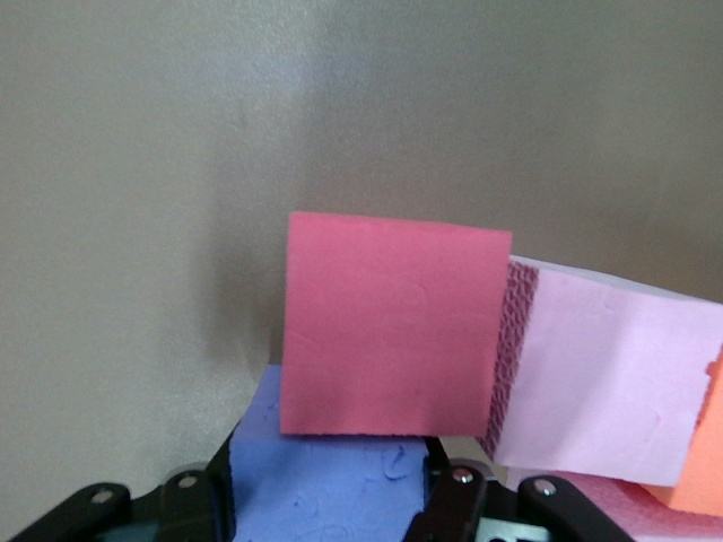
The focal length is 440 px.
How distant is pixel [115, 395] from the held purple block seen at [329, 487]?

101 mm

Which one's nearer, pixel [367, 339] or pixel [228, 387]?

pixel [367, 339]

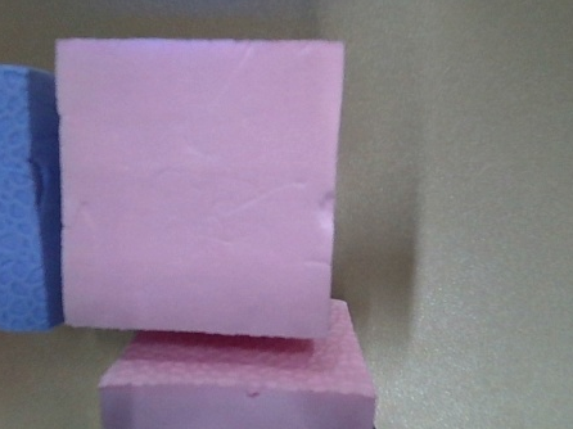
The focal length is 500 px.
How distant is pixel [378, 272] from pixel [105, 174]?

95 mm

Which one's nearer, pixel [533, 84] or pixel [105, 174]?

pixel [105, 174]

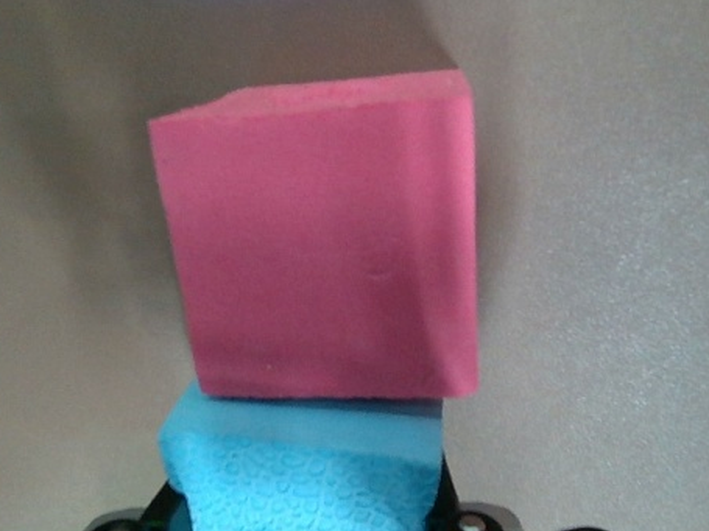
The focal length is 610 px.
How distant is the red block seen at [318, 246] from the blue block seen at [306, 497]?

51 mm

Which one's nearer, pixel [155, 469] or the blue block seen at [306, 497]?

the blue block seen at [306, 497]

